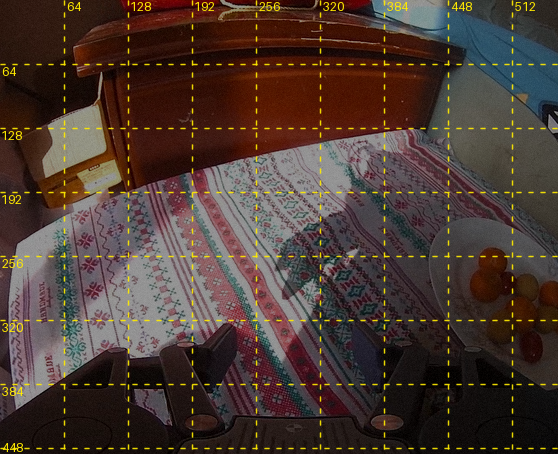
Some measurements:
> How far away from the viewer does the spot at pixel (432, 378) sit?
Around 8.1 centimeters
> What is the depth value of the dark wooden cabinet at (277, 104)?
Around 32.5 centimeters
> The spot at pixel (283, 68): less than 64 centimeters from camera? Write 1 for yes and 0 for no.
1
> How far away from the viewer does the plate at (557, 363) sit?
Around 17.7 centimeters
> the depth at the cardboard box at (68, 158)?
Around 35.2 centimeters
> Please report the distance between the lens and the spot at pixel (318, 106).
Around 34.8 centimeters
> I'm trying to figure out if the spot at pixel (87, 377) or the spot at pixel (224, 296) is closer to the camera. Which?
The spot at pixel (87, 377)
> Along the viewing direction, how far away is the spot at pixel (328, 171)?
Around 35.2 centimeters
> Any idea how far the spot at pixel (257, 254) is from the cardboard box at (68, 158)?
Around 30.3 centimeters
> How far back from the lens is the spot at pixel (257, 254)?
Around 26.0 centimeters
